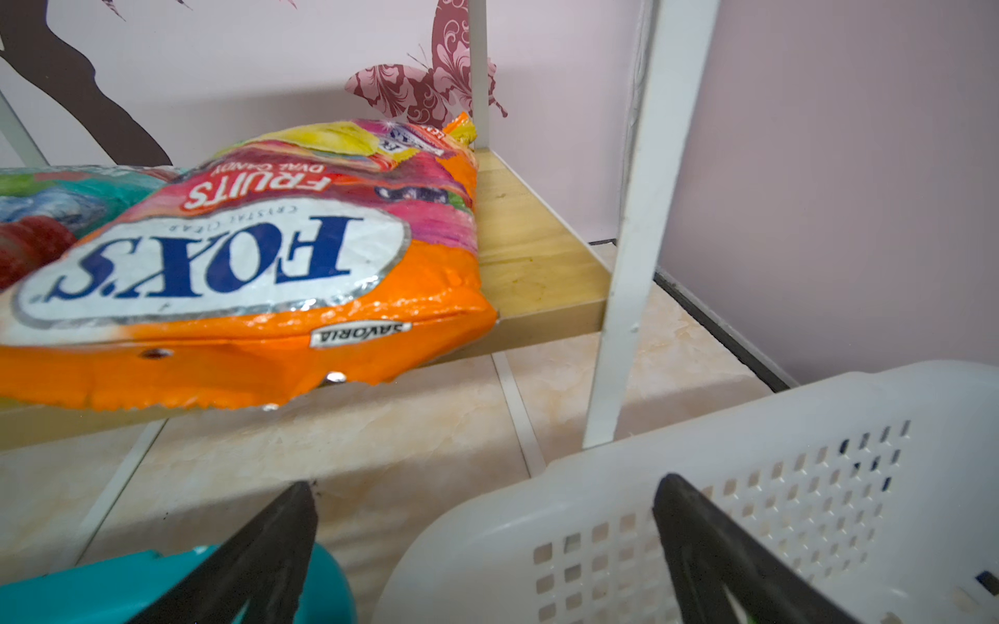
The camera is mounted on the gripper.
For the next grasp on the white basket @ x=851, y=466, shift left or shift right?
right
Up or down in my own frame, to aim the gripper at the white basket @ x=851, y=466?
down
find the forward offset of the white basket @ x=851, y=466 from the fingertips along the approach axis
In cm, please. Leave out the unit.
3.2
